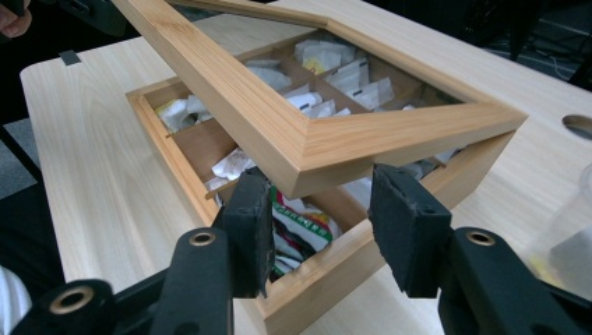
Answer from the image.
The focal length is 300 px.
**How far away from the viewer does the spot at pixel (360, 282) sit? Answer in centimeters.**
21.8cm

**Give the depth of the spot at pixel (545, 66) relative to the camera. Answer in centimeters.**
166.4cm

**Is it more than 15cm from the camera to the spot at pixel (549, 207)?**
yes

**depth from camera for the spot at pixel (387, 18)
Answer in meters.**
0.561m

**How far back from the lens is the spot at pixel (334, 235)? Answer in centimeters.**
17.8cm

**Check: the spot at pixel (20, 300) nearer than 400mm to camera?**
yes

